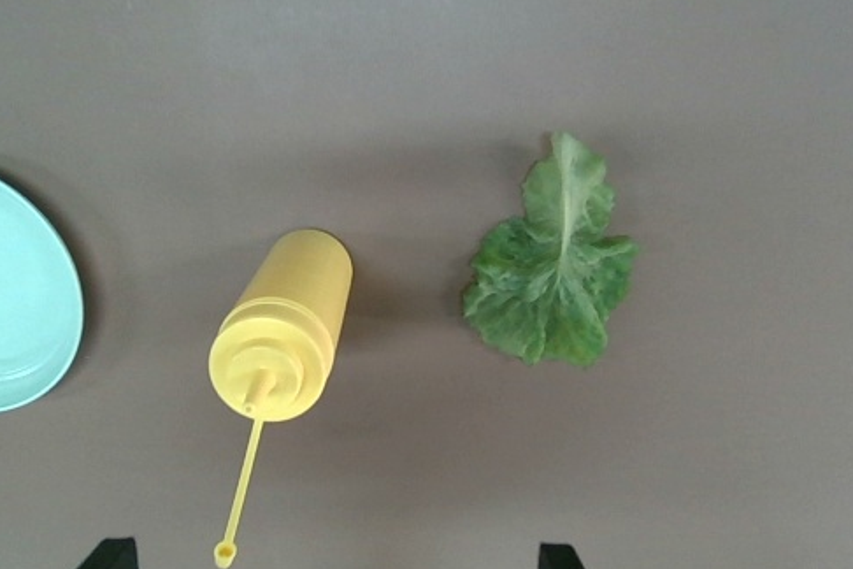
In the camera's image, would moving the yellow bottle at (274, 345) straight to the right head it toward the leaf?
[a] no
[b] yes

b

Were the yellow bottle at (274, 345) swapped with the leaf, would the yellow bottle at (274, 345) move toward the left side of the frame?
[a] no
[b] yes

a

